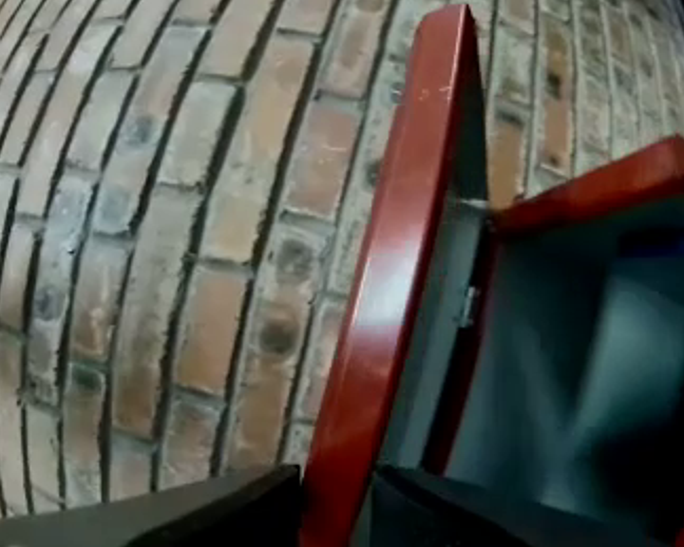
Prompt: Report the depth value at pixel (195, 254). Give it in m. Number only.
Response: 0.274

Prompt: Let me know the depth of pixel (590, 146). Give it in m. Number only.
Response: 0.319

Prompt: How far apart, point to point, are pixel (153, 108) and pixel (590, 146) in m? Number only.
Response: 0.484

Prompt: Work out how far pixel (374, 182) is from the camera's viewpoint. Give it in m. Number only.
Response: 0.291

